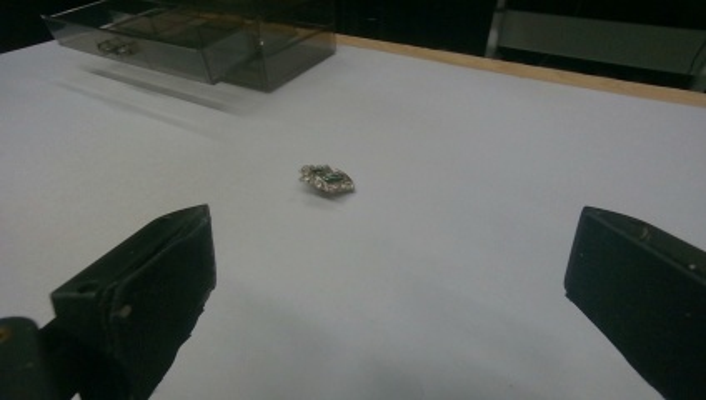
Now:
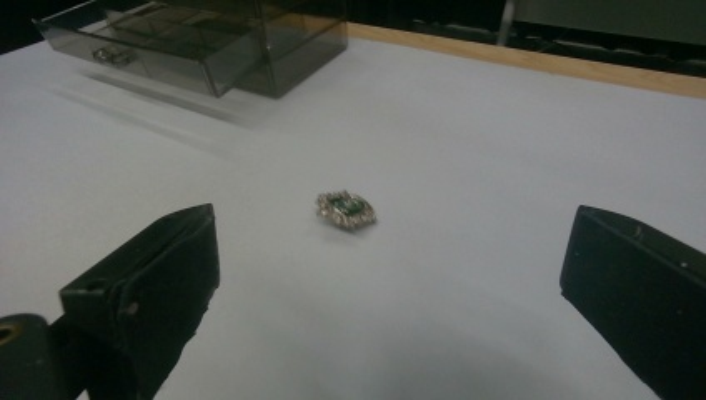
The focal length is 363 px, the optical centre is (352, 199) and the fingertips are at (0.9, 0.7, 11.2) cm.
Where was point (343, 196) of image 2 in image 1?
[325, 168]
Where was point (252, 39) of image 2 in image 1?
[246, 36]
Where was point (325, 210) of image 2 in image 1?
[308, 177]
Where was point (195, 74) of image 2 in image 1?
[193, 62]
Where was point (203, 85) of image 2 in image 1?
[200, 72]
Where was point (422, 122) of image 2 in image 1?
[402, 114]
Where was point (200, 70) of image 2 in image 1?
[198, 58]
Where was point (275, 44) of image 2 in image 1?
[268, 42]
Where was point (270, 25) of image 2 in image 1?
[264, 25]
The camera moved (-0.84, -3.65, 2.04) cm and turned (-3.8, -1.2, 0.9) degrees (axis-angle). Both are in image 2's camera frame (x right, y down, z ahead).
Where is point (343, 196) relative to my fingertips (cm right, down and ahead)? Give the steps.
Same point in image 1: (325, 168)
Lens distortion: small
Without the rotation = (325, 168) rotated by (3.8, 1.2, -0.9) degrees = (332, 144)
Shift in y = 144 - 196 = -52 px
Pixels from centre = 144 - 199 = -55 px
Depth = (focal length · move down - pixels from centre · move ahead) / shift = (363 · (-3.65) - (-55) · 2.04) / (-52) = (-1324.95 - (-112.2)) / (-52) = -1212.75 / (-52) = 23.3 cm
Right of the camera = (x - centre x) · depth / focal length = (343 - 352) · 23.3 / 363 = -0.6 cm
Down from the camera = (y - centre y) · depth / focal length = (196 - 199) · 23.3 / 363 = -0.2 cm
From the fingertips = (right, down, depth) - fingertips = (-0.6, -0.2, 23.3) - (0.9, 0.7, 11.2) = (-1.5, -0.9, 12.1) cm
Between the fingers? no
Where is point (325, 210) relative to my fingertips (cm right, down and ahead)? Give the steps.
Same point in image 1: (308, 177)
Lens distortion: small
Without the rotation = (308, 177) rotated by (3.8, 1.2, -0.9) degrees = (315, 153)
Shift in y = 153 - 210 = -57 px
Pixels from centre = 153 - 199 = -46 px
Depth = (focal length · move down - pixels from centre · move ahead) / shift = (363 · (-3.65) - (-46) · 2.04) / (-57) = (-1324.95 - (-93.84)) / (-57) = -1231.11 / (-57) = 21.6 cm
Right of the camera = (x - centre x) · depth / focal length = (325 - 352) · 21.6 / 363 = -1.6 cm
Down from the camera = (y - centre y) · depth / focal length = (210 - 199) · 21.6 / 363 = 0.7 cm
From the fingertips = (right, down, depth) - fingertips = (-1.6, 0.7, 21.6) - (0.9, 0.7, 11.2) = (-2.5, 0.0, 10.4) cm
Between the fingers? no
